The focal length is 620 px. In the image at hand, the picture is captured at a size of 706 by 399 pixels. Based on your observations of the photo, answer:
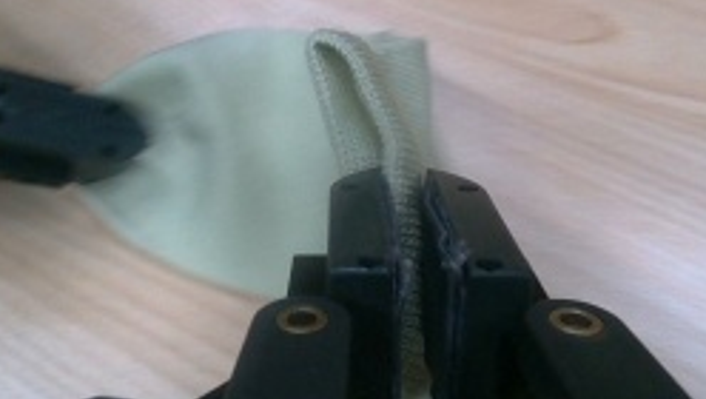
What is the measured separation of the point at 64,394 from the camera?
158 mm

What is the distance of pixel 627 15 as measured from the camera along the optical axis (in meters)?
0.187

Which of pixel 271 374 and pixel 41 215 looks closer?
pixel 271 374

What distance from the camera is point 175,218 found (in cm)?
17.0

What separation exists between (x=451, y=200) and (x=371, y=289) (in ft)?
0.080

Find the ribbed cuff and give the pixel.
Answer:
[365, 98]

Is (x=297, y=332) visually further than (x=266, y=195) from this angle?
No

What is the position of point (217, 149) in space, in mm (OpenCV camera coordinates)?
(-38, -14, 173)

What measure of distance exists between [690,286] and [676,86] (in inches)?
2.28

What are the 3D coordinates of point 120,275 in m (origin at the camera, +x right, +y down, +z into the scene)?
(-0.063, 0.021, 0.168)

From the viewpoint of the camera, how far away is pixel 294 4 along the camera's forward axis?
0.193 metres

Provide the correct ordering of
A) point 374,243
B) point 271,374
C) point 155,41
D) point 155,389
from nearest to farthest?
point 271,374, point 374,243, point 155,389, point 155,41

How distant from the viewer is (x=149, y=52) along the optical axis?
0.623 ft

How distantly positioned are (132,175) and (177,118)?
0.021m

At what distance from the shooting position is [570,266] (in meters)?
0.163

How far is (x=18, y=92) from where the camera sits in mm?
150

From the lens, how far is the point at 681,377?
0.153 m

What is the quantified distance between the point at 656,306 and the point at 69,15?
193mm
